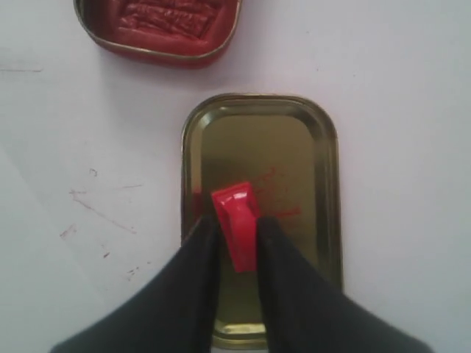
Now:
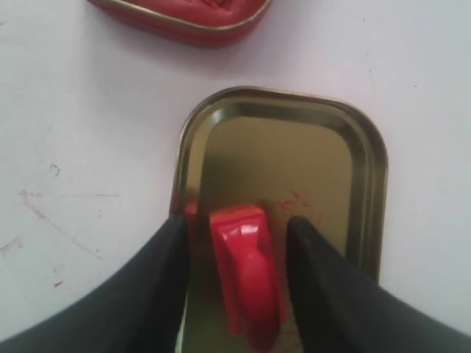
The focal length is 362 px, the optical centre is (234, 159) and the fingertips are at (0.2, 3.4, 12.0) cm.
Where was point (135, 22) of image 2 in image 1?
[137, 58]
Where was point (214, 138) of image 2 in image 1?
[207, 136]
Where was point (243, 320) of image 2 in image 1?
[241, 254]
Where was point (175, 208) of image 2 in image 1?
[185, 191]
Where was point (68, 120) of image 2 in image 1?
[97, 134]
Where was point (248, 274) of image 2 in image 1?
[241, 223]
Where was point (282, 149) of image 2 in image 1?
[258, 137]
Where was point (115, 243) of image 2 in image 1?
[144, 221]
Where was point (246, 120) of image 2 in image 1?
[228, 119]
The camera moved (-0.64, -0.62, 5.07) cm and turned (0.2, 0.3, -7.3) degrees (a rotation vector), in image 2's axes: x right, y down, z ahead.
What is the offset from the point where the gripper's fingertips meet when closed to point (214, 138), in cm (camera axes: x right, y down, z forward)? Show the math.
Match in image 1: (207, 136)
Lens distortion: small
Without the rotation = (207, 136) rotated by (-0.2, -0.3, 7.3) degrees = (208, 134)
Disparity in x = 208 − 214 = -6 px, too small to triangulate
Estimated depth ≈ 14.7 cm
Right of the camera = (x − centre x) × depth / focal length = (214 − 234) × 14.7 / 362 = -0.8 cm
Down from the camera = (y − centre y) × depth / focal length = (138 − 159) × 14.7 / 362 = -0.9 cm
Offset = (right, down, depth) − fingertips = (-0.8, -0.9, 14.7) − (0.2, 3.4, 12.0) = (-1.0, -4.3, 2.7) cm
Between the fingers? no
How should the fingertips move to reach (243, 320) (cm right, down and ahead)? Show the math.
Match in image 1: (241, 254)
Lens distortion: small
Without the rotation = (241, 254) rotated by (-0.2, -0.3, 7.3) degrees = (227, 255)
Disparity in y = 255 − 320 = -65 px
Pixels from centre = 255 − 159 = 96 px
Depth = (focal length × move down − pixels from centre × move ahead) / disparity = (362 × (-0.62) − 96 × 5.07) / (-65) = (-224.44 − 486.72) / (-65) = -711.16 / (-65) = 10.9 cm
Right of the camera = (x − centre x) × depth / focal length = (243 − 234) × 10.9 / 362 = 0.3 cm
Down from the camera = (y − centre y) × depth / focal length = (320 − 159) × 10.9 / 362 = 4.8 cm
Offset = (right, down, depth) − fingertips = (0.3, 4.8, 10.9) − (0.2, 3.4, 12.0) = (0.1, 1.4, -1.1) cm
Between the fingers? yes
